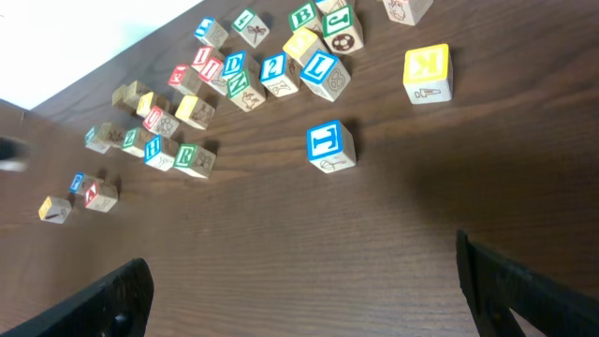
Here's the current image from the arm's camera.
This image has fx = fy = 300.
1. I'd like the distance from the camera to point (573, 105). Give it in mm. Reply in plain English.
Relative to the camera, point (573, 105) sits at a depth of 190 mm.
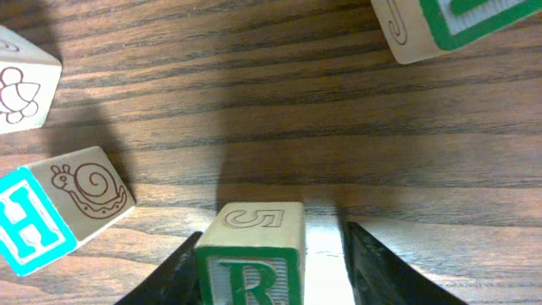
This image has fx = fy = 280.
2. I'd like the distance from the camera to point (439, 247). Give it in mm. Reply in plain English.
Relative to the camera, point (439, 247) sits at a depth of 97 mm.
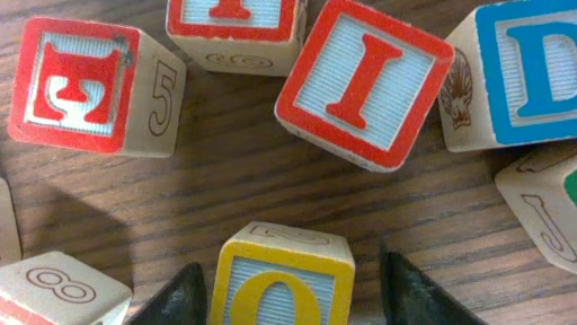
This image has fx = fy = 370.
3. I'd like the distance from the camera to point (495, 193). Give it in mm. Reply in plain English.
Relative to the camera, point (495, 193) sits at a depth of 104 mm.
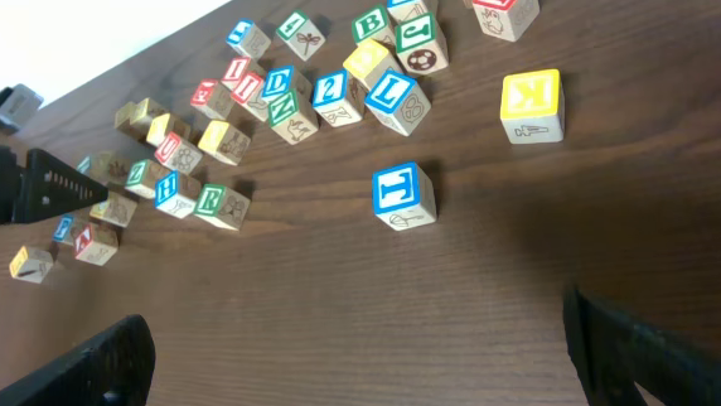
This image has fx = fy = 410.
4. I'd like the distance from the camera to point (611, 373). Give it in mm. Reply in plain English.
Relative to the camera, point (611, 373) sits at a depth of 83 mm.
